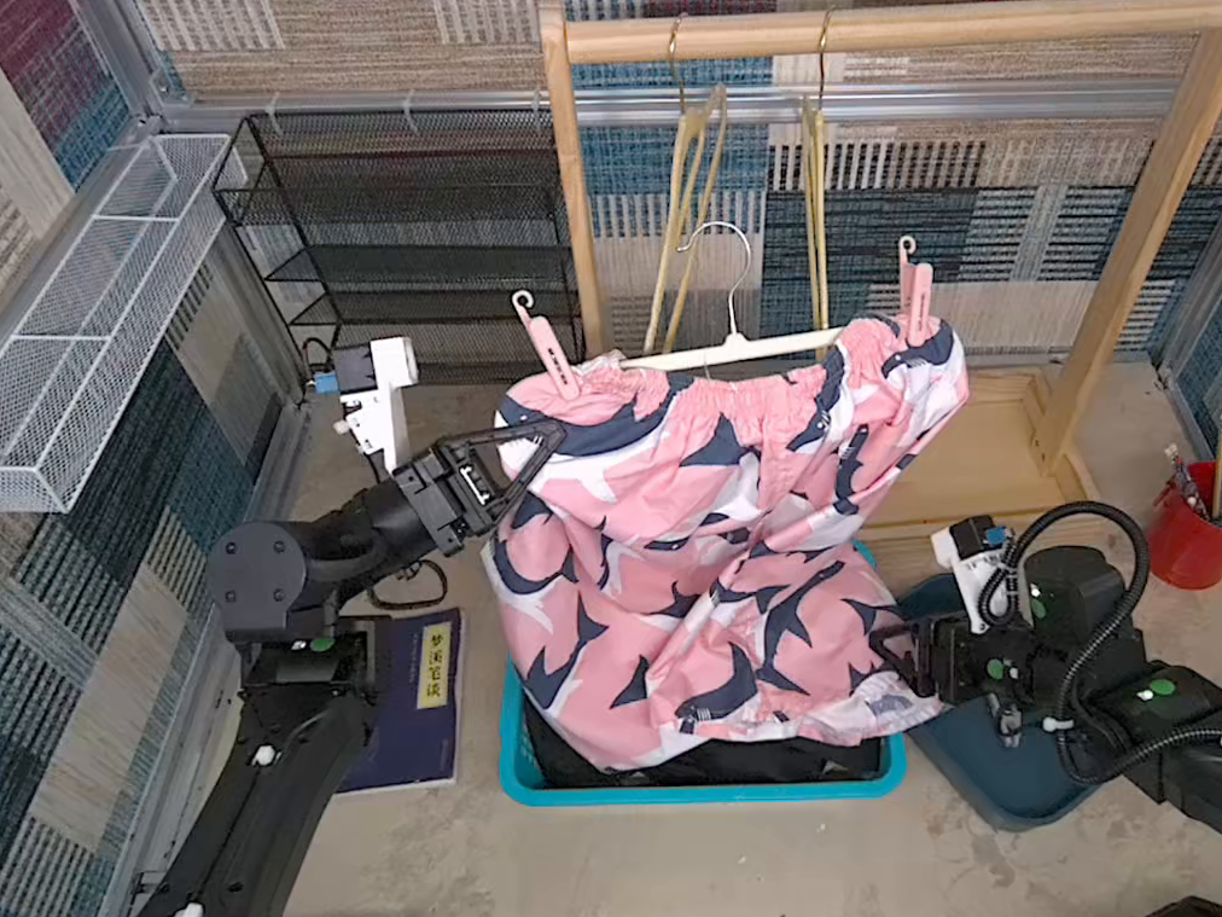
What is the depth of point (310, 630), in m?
0.543
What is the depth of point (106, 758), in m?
0.871
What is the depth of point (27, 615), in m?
0.776
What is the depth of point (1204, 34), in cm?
68.5
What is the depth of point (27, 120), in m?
0.787
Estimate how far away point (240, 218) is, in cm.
90.8
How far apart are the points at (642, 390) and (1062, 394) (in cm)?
57.9
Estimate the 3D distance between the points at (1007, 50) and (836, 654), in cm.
63.8
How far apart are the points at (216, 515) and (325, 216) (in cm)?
37.4
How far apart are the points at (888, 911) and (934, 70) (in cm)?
82.3
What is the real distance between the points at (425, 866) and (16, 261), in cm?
63.3
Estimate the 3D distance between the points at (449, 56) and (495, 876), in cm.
79.4
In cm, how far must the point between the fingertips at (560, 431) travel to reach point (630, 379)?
5.9
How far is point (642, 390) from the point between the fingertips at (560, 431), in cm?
6.2
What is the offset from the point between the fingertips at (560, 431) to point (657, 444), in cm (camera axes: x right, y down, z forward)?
6.5, 0.8, 0.6
